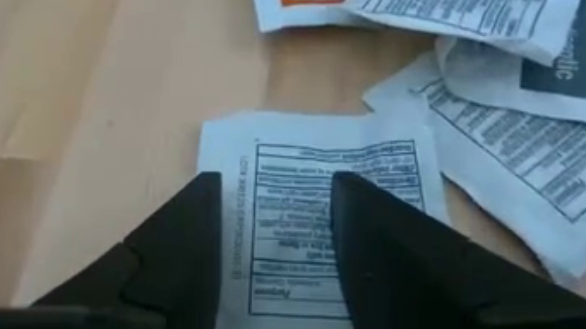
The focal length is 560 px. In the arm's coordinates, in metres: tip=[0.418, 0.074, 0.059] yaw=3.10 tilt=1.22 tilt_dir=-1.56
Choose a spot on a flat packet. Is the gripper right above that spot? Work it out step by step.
Flat packet: pixel (281, 155)
Going straight down, the gripper lands at: (281, 207)
Offset right in the picture ≈ 0.001 m
Offset up in the picture ≈ 0.013 m
Picture right, in the arm's axes = (cos(yaw), sin(yaw)) = (cos(3.10), sin(3.10)) = (-0.999, 0.042)
Picture up, in the arm's axes = (-sin(yaw), cos(yaw)) = (-0.042, -0.999)
Move = offset right * picture right + offset up * picture up = 0.001 * (-0.999, 0.042) + 0.013 * (-0.042, -0.999) = (-0.002, -0.013) m
Target = tip + move = (0.418, 0.074) + (-0.002, -0.013) = (0.416, 0.061) m
Distance to move = sqrt((-0.002)^2 + (-0.013)^2) = 0.013 m
Lined up (within 0.02 m)? 0.013 < 0.02, so yes
